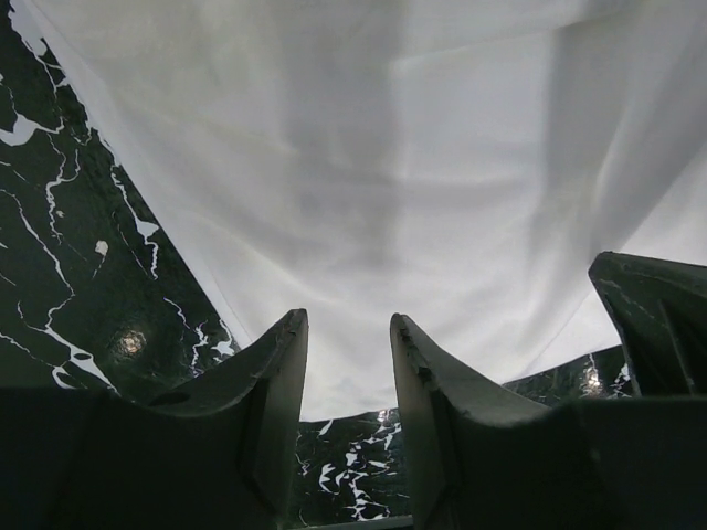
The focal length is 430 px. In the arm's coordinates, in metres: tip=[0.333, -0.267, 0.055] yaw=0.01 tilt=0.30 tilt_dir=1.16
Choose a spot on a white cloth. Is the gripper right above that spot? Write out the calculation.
White cloth: pixel (351, 160)
Where the gripper would land: (341, 276)
Error right in the image ≈ 0.004 m
Error up in the image ≈ 0.047 m
Image right, in the arm's axes = (cos(yaw), sin(yaw)) = (cos(0.01), sin(0.01)) = (1.000, 0.010)
Image up, in the arm's axes = (-sin(yaw), cos(yaw)) = (-0.010, 1.000)
Move = error right × image right + error up × image up = 0.004 × (1.000, 0.010) + 0.047 × (-0.010, 1.000) = (0.004, 0.047) m
Goal = tip + move = (0.333, -0.267) + (0.004, 0.047) = (0.337, -0.220) m
Distance to move = √(0.004² + 0.047²) = 0.047 m
Lined up (within 0.02 m)? 0.047 ≥ 0.02, so no
